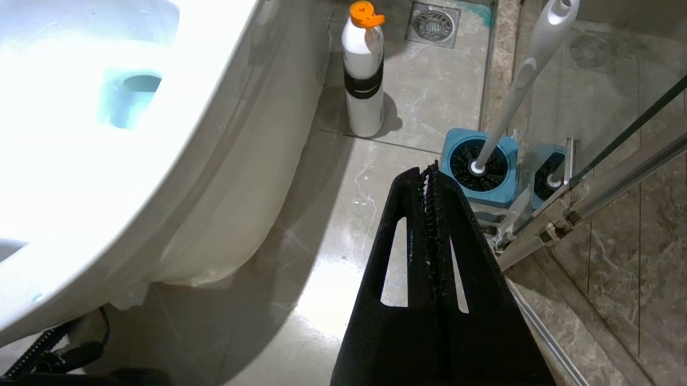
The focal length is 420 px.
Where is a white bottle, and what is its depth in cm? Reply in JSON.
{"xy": [361, 31], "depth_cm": 53.2}
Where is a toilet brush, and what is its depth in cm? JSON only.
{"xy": [480, 154], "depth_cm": 53.9}
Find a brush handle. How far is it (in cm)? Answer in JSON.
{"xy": [559, 14], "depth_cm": 32.0}
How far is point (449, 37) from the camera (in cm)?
83.8
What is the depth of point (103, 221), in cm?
28.9
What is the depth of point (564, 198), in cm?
38.8
